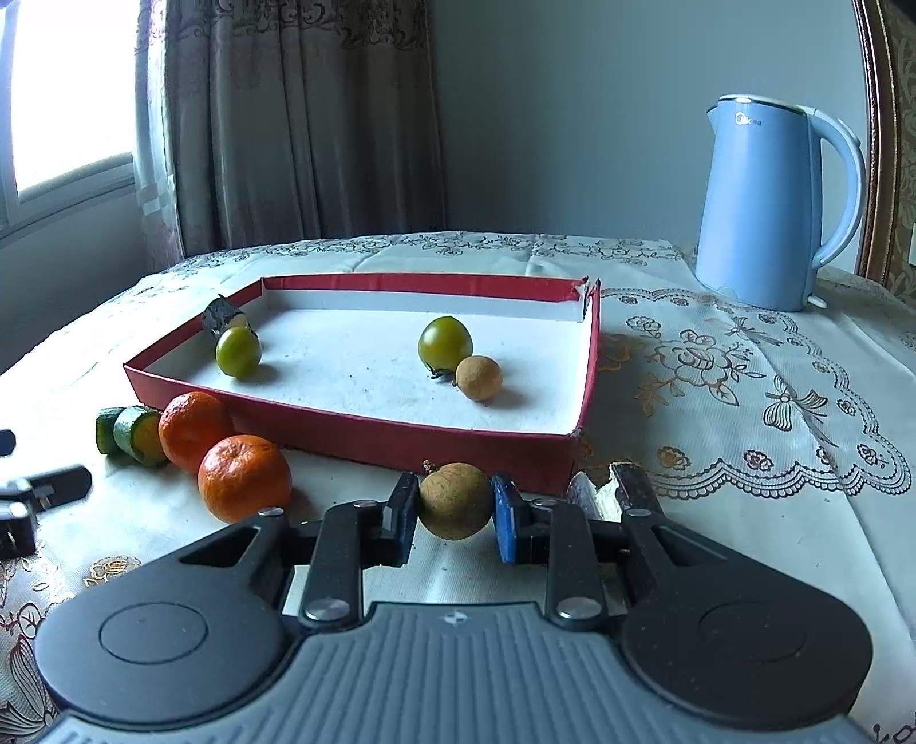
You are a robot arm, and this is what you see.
Relative to the blue kettle, is steering to the right a move away from or toward it?
(A) away from
(B) toward

(B) toward

In a horizontally mirrored copy of this shot, the blue kettle sits on which side of the green fruit at (236,347), right or left?
(A) right
(B) left

(B) left

Listing the small brown fruit at (478,375) and the green fruit at (236,347) by position from left to right, someone accidentally reversed the order. Which ended up last, the green fruit at (236,347) or the small brown fruit at (478,375)?
(A) the green fruit
(B) the small brown fruit

(A) the green fruit

If the blue kettle gets picked up only if it is not farther from the camera than the small brown fruit at (478,375), does the blue kettle get picked up?
(A) no
(B) yes

(A) no

